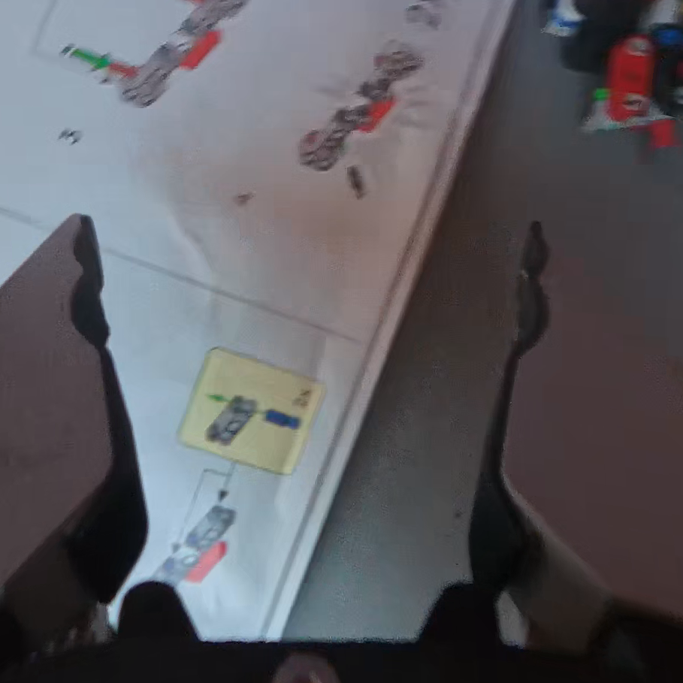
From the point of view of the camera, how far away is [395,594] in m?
0.204

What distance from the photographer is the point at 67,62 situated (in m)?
0.167

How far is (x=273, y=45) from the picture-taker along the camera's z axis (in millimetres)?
174

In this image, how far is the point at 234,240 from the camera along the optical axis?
0.176m

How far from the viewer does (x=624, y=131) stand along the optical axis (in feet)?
0.651

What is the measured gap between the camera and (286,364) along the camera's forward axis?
0.182 m

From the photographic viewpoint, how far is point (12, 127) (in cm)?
16.6

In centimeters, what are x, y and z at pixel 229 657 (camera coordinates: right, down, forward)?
(-1.0, 2.6, 5.5)

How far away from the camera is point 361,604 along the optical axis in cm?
20.2

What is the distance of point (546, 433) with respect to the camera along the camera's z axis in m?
0.081
